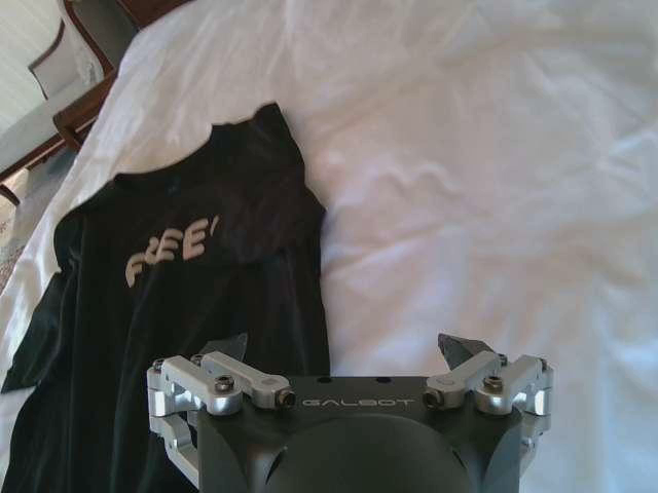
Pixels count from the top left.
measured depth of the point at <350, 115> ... 19 in
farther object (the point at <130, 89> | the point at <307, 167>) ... the point at <130, 89>
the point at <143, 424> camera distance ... 13 in
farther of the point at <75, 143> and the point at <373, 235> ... the point at <75, 143>
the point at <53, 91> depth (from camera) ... 130 in
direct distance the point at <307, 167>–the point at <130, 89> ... 34 in
